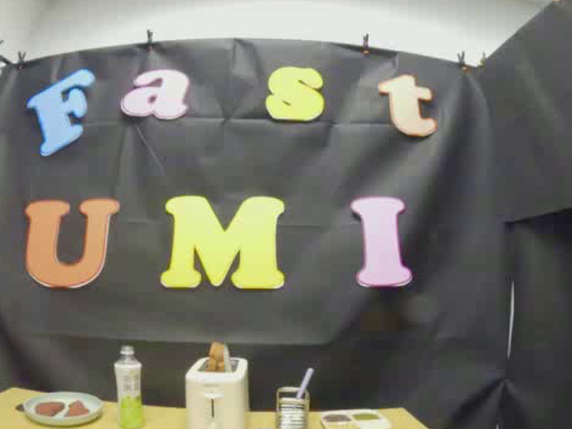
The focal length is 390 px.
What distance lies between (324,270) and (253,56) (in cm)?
90.3

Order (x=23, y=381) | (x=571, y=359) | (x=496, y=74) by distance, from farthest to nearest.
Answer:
(x=496, y=74), (x=23, y=381), (x=571, y=359)

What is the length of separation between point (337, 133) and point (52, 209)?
0.939 meters

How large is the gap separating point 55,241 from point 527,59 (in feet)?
5.491

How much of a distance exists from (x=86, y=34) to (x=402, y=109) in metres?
1.346

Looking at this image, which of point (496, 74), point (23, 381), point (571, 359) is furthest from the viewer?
point (496, 74)

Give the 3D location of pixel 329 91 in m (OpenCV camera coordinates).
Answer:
(0.146, -0.491, 1.278)

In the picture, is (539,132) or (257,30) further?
(257,30)

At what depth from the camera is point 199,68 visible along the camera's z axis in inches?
50.47

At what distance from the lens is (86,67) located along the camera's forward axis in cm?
127.3

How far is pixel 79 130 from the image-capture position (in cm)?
118.0

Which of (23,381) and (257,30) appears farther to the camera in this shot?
(257,30)

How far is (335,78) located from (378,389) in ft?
3.825

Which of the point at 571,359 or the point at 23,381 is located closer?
the point at 571,359

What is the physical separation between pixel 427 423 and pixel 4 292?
1387 millimetres

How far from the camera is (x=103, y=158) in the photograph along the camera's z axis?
115.3 cm

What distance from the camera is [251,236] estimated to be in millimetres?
1103

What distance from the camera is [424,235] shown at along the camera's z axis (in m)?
1.118

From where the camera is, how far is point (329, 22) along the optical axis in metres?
1.412

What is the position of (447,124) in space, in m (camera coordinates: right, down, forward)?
(0.545, -0.378, 1.232)

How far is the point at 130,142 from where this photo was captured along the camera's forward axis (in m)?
1.172

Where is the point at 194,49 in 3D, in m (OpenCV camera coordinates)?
(-0.324, -0.728, 1.310)

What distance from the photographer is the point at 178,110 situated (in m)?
1.214
